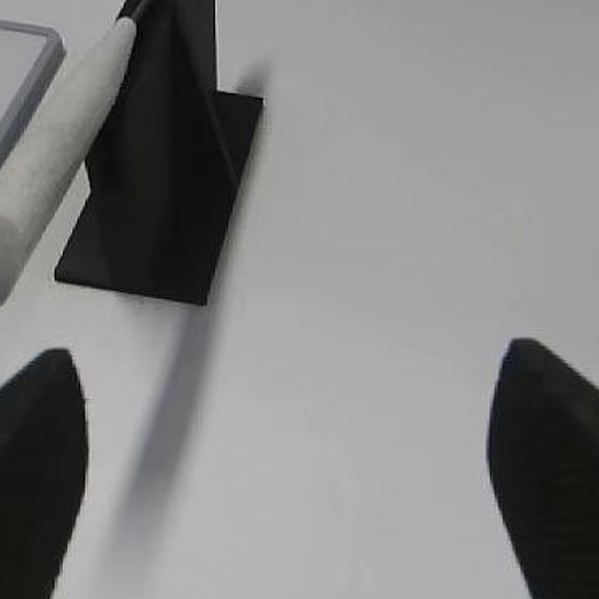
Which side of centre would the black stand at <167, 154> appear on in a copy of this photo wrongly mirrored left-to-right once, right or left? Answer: Right.
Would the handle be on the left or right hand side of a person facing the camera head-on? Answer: Right.
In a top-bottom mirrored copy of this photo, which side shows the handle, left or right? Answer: Left.
